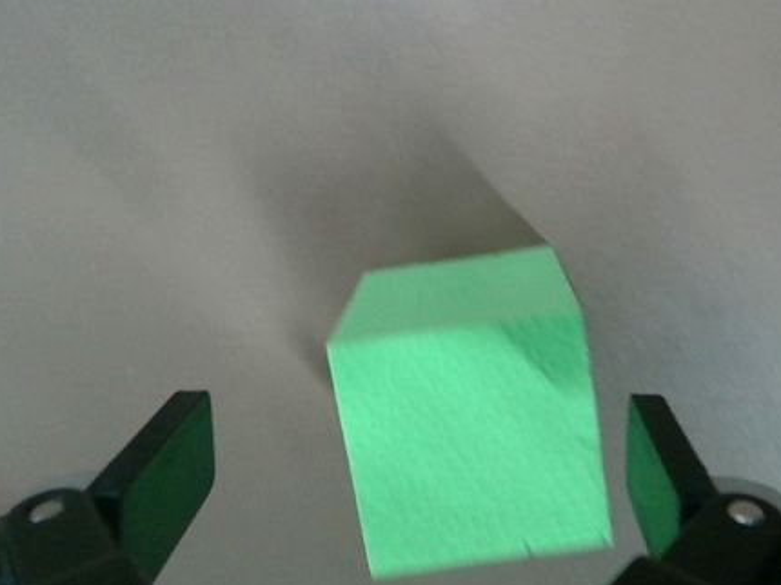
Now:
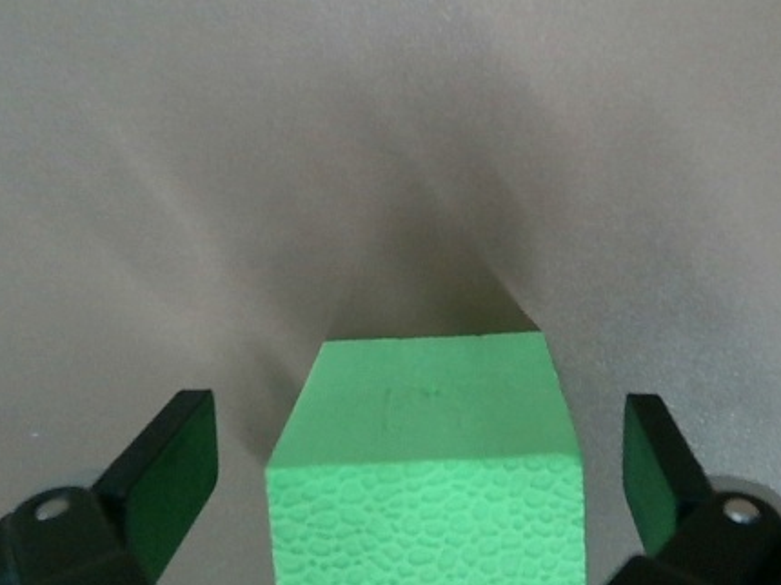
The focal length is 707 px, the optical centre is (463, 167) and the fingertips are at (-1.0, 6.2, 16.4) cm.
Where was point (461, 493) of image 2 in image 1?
[489, 356]
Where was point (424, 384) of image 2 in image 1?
[451, 288]
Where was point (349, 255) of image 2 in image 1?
[371, 216]
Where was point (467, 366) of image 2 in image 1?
[488, 274]
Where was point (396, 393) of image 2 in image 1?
[429, 295]
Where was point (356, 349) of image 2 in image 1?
[392, 273]
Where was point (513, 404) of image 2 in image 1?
[527, 291]
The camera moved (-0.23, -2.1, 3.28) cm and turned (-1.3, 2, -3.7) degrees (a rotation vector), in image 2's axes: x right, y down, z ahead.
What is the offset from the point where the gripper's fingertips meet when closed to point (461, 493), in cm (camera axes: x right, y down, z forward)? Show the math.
Match in image 1: (489, 356)
Lens distortion: small
With the camera's turn undone = (489, 356) rotated by (1.3, -2, 3.7) degrees = (453, 339)
Disparity in y = 339 - 493 = -154 px
Pixels from centre = 339 - 167 = 172 px
Depth = (focal length × move down - pixels from centre × move ahead) / disparity = (707 × (-2.1) - 172 × 3.28) / (-154) = (-1484.7 - 564.16) / (-154) = -2048.86 / (-154) = 13.3 cm
Right of the camera = (x - centre x) × depth / focal length = (461 - 463) × 13.3 / 707 = 0.0 cm
Down from the camera = (y - centre y) × depth / focal length = (493 - 167) × 13.3 / 707 = 6.1 cm
Offset = (right, down, depth) - fingertips = (0.0, 6.1, 13.3) - (-1.0, 6.2, 16.4) = (1.0, -0.1, -3.1) cm
Between the fingers? maybe
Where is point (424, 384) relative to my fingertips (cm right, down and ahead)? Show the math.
Match in image 1: (451, 288)
Lens distortion: small
With the camera's turn undone = (451, 288) rotated by (1.3, -2, 3.7) degrees = (419, 270)
Disparity in y = 270 - 384 = -114 px
Pixels from centre = 270 - 167 = 103 px
Depth = (focal length × move down - pixels from centre × move ahead) / disparity = (707 × (-2.1) - 103 × 3.28) / (-114) = (-1484.7 - 337.84) / (-114) = -1822.54 / (-114) = 16.0 cm
Right of the camera = (x - centre x) × depth / focal length = (424 - 463) × 16.0 / 707 = -0.9 cm
Down from the camera = (y - centre y) × depth / focal length = (384 - 167) × 16.0 / 707 = 4.9 cm
Offset = (right, down, depth) - fingertips = (-0.9, 4.9, 16.0) - (-1.0, 6.2, 16.4) = (0.1, -1.3, -0.4) cm
Between the fingers? maybe
